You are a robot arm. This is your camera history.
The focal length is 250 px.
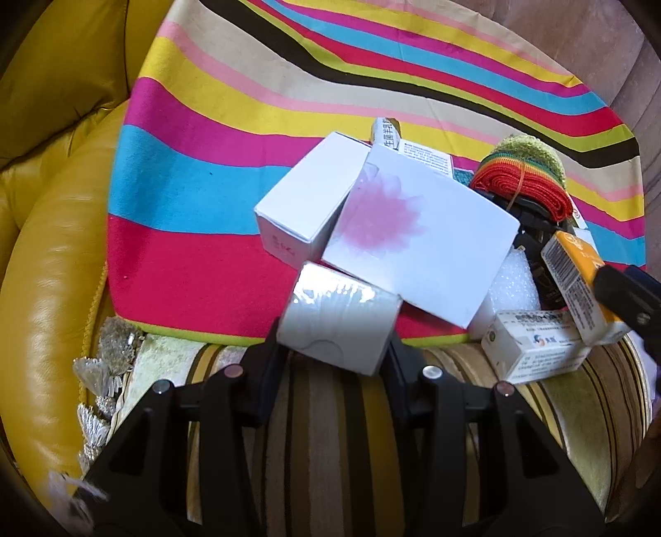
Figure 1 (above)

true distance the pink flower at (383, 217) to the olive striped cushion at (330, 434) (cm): 9.8
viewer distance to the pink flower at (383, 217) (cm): 11.9
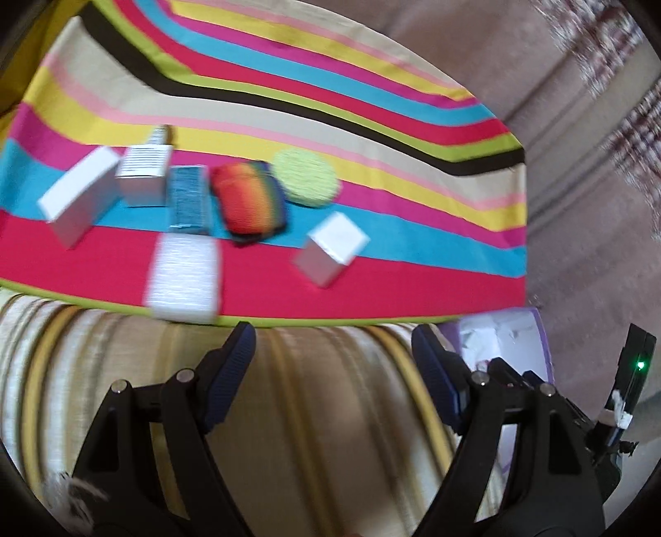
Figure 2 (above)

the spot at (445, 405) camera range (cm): 6.9
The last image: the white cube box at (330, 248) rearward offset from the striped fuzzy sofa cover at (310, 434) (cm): 8.5
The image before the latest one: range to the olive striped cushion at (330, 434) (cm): 8.2
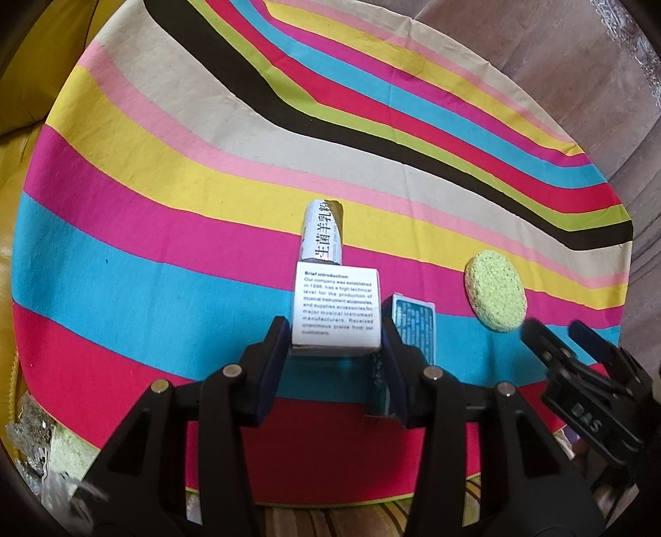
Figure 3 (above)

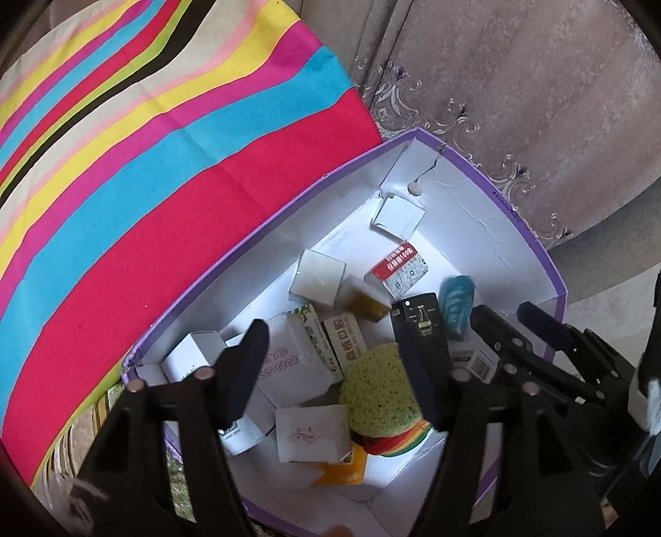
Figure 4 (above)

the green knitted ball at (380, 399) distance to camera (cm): 16.3
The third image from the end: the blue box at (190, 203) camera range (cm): 16.9
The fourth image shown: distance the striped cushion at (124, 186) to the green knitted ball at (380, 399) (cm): 24.9
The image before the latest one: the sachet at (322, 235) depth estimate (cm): 14.4
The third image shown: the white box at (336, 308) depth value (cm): 10.8
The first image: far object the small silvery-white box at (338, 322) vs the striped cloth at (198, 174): striped cloth
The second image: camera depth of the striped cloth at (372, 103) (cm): 47.0
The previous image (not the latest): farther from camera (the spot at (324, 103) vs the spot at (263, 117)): spot at (324, 103)
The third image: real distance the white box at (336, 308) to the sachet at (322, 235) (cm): 5.0
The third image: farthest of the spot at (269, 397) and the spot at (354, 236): spot at (354, 236)
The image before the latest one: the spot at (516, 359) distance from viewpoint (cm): 17.3
